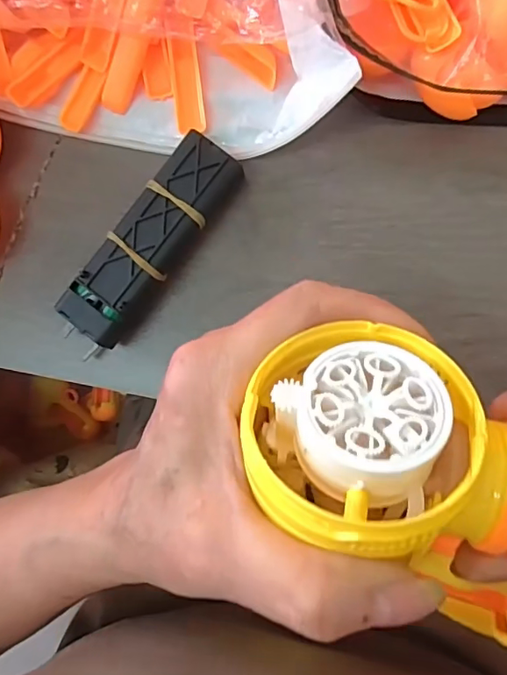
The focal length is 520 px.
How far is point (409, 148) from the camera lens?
255 millimetres

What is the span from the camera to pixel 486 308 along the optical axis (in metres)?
0.25

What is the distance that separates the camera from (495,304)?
0.25m

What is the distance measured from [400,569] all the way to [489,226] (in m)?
0.19

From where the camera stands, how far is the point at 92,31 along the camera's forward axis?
25.3 cm

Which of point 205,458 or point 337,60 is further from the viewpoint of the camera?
point 337,60

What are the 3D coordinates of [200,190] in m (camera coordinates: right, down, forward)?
(-0.025, -0.070, 0.247)

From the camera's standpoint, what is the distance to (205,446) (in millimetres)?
139

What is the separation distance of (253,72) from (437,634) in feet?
0.95

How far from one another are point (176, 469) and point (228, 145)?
0.18m

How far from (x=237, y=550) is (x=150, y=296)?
0.506 ft

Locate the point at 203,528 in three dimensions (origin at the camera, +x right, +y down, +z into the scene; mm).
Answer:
(-13, 48, 131)

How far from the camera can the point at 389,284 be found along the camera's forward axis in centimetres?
25.6

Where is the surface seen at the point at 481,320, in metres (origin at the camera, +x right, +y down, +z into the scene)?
(0.110, -0.008, 0.251)

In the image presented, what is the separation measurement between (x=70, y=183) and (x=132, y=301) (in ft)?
0.26

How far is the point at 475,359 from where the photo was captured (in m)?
0.25

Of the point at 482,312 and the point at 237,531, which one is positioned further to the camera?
the point at 482,312

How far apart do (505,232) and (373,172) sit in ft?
0.23

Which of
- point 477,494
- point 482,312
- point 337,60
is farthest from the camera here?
point 482,312

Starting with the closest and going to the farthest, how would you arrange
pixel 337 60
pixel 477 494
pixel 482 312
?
pixel 477 494 < pixel 337 60 < pixel 482 312

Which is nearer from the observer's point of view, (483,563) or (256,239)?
(483,563)

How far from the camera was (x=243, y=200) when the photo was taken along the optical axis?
263mm

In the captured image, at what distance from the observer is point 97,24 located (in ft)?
0.82
